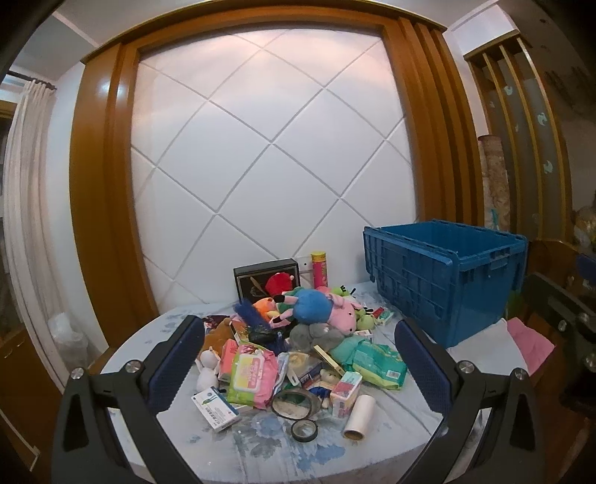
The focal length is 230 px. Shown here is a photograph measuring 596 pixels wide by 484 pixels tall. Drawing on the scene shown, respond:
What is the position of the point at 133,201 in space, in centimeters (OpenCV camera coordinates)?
(-83.5, -26.0, 93.3)

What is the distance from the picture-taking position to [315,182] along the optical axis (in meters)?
1.05

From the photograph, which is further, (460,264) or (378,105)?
(378,105)

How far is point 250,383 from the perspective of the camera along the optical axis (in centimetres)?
45.0

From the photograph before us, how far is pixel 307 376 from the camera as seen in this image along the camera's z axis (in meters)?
0.50

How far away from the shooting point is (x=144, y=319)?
0.96 m

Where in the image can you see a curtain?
(26,223)

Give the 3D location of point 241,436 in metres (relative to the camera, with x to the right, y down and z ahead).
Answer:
(-0.120, 0.395, 0.363)

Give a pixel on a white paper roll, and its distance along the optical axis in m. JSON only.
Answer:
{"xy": [360, 417], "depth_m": 0.355}

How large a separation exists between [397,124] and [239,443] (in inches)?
57.04

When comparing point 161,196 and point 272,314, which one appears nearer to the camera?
point 272,314

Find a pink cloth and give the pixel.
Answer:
[533,343]

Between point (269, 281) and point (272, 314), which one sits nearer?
point (272, 314)

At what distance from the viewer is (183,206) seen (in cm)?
99.4

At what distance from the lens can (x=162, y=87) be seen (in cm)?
82.5

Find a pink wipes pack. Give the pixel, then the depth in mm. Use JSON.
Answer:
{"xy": [250, 372], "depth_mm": 467}

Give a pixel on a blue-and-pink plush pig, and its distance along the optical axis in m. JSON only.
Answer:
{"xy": [320, 305], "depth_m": 0.582}

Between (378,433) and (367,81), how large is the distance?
145.3 cm

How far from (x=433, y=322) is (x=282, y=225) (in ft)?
2.52

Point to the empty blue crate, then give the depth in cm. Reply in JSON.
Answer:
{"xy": [447, 283], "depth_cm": 46.1}

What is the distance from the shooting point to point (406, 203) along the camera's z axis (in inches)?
44.03

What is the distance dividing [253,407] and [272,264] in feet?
2.11

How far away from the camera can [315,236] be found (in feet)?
3.62
